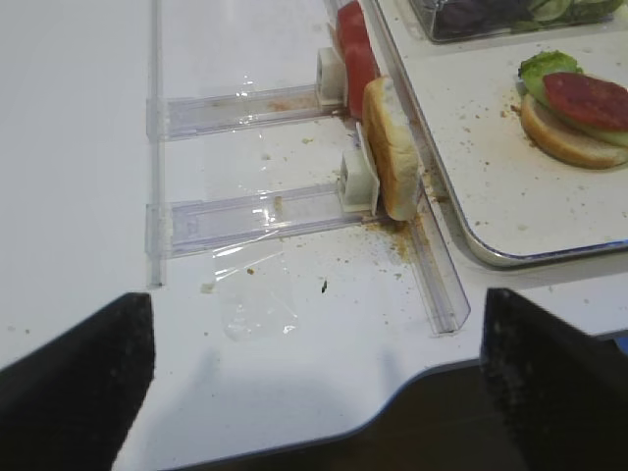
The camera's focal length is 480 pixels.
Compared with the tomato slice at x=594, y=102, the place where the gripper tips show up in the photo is lower.
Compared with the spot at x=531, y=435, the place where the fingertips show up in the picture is higher.
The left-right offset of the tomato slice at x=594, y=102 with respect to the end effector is 20 cm right.
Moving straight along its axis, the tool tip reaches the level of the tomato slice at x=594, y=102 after 24 cm.
